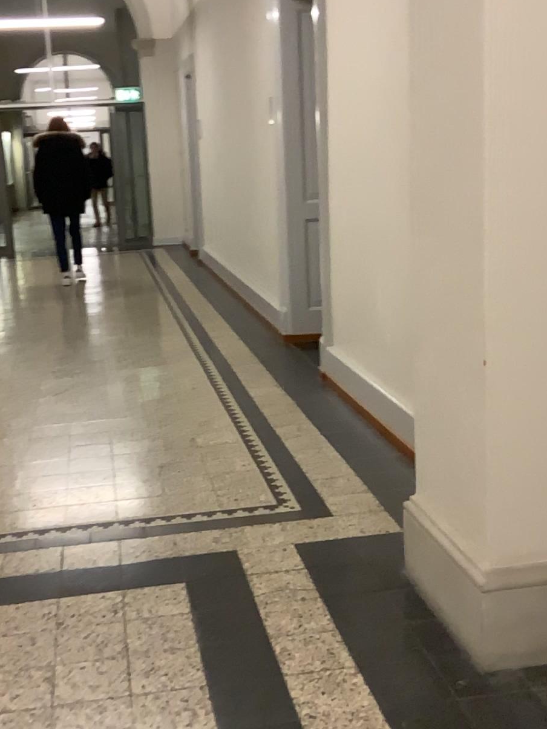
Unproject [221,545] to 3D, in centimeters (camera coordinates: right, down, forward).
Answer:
(-18, 63, 339)

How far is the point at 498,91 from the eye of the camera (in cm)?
228

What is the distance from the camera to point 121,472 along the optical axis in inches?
164

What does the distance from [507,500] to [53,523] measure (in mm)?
1836

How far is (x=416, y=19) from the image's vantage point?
2590 millimetres

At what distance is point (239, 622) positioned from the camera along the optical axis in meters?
2.85

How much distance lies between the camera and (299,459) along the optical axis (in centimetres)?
422

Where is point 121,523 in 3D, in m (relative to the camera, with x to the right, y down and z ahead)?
(-0.57, 0.60, 3.62)

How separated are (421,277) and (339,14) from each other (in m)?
2.39

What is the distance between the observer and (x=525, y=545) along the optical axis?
2.57 metres

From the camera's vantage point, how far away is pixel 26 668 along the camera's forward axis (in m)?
2.65

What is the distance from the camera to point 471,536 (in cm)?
264

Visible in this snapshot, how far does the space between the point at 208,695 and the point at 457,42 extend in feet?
5.88

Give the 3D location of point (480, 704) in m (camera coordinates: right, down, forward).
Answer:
(0.50, 0.83, 2.42)

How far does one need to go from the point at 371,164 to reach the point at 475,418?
238 cm

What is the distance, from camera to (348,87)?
4.68 metres
